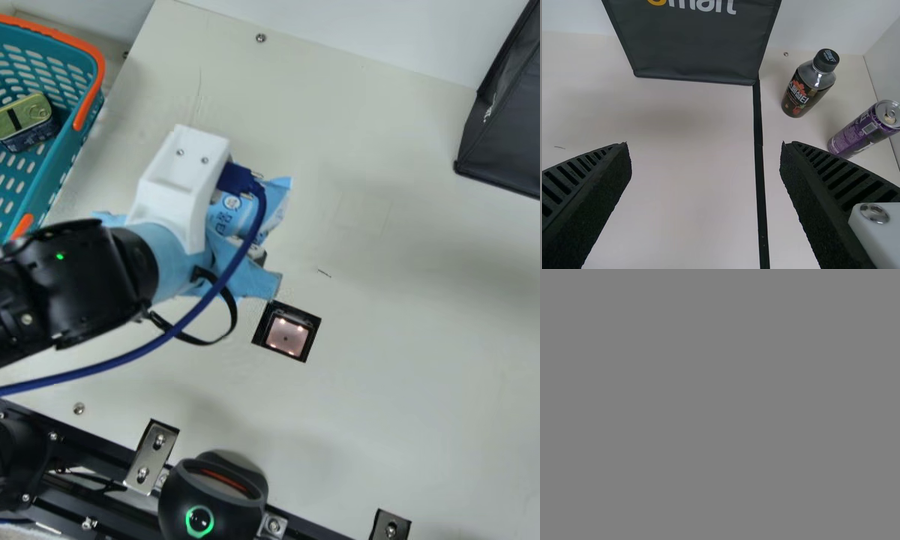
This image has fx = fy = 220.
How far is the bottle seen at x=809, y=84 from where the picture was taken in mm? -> 409 millimeters.
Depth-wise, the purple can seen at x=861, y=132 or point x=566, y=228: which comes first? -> Point x=566, y=228.
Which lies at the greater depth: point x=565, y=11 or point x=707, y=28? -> Point x=565, y=11.
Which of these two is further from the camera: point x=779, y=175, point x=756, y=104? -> Point x=756, y=104.
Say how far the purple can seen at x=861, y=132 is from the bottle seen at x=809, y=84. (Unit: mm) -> 124 millimeters.
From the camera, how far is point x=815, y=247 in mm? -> 75 millimeters.
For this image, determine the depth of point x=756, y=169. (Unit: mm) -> 453 millimeters.
